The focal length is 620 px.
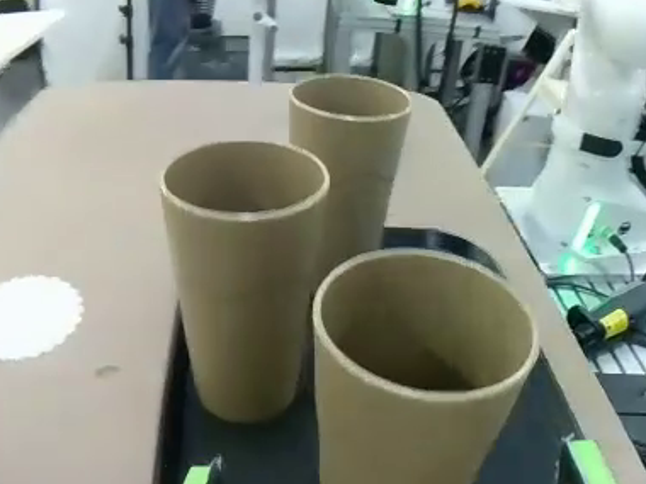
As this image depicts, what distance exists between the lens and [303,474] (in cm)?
33.6

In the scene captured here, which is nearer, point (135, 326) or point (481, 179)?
point (135, 326)

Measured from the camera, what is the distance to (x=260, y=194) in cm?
34.7

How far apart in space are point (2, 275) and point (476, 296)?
1.335 ft

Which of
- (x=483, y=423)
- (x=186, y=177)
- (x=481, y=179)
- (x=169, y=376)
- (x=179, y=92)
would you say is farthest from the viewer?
(x=179, y=92)

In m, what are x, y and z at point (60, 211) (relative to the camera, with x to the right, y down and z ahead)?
(-0.259, -0.031, 0.570)

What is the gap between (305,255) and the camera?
301mm

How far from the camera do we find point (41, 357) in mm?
406

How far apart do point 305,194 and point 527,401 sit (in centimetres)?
21.0

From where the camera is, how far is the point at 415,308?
26.9cm

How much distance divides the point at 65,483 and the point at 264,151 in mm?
224

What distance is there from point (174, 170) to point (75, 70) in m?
3.193

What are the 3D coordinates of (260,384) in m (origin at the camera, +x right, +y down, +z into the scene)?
(-0.036, 0.080, 0.343)

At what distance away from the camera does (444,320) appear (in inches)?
10.52

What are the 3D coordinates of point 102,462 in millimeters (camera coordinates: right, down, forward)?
(-134, 129, 337)

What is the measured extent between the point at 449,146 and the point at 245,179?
0.456 meters

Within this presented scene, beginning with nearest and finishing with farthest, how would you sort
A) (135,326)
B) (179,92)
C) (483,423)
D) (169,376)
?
(483,423)
(169,376)
(135,326)
(179,92)

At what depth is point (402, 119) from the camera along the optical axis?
0.398 metres

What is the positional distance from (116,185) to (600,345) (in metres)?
0.564

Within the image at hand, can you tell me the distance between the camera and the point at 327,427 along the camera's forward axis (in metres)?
0.234

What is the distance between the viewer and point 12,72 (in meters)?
3.395

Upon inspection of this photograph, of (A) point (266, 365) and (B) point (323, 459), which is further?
(A) point (266, 365)

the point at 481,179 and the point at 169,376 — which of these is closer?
the point at 169,376
